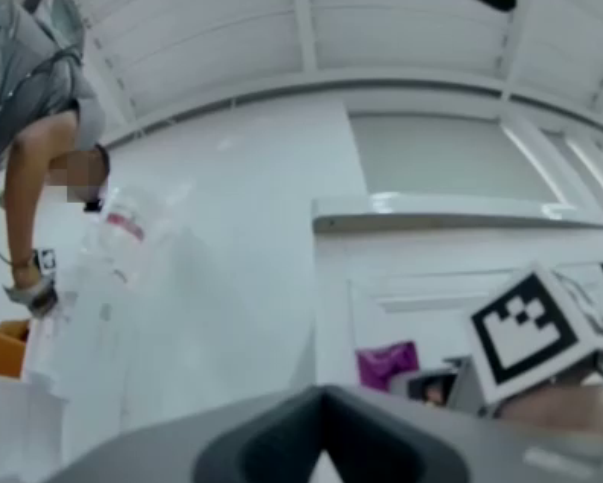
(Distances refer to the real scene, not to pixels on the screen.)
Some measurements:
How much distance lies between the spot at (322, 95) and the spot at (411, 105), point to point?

0.8 meters

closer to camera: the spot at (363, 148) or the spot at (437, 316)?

The spot at (437, 316)

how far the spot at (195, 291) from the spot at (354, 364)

0.9 meters

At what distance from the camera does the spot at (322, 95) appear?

1.9 meters

